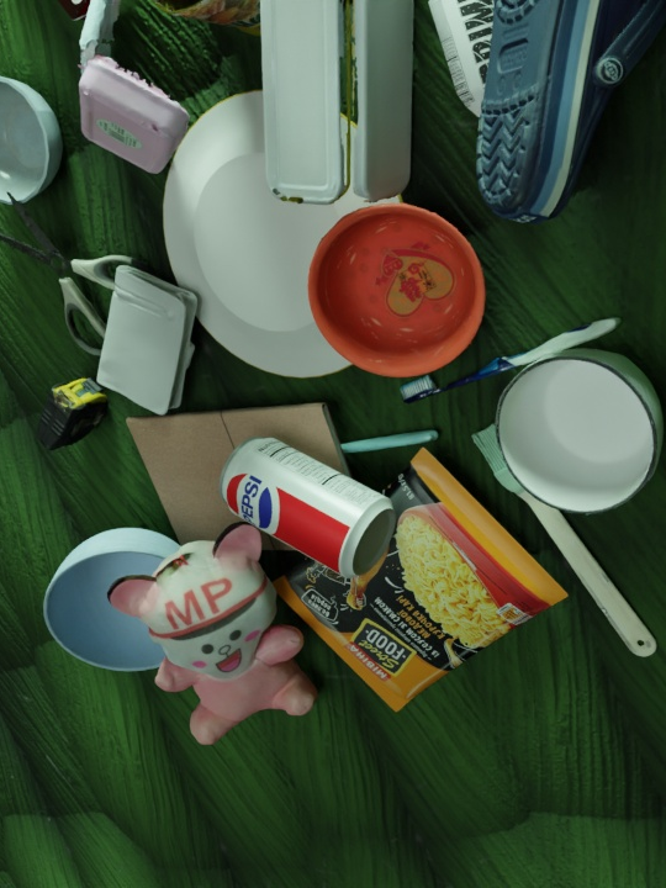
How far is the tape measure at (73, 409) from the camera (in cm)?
104.2
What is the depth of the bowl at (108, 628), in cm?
106.3
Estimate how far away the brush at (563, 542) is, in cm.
86.7
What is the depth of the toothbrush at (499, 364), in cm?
83.7
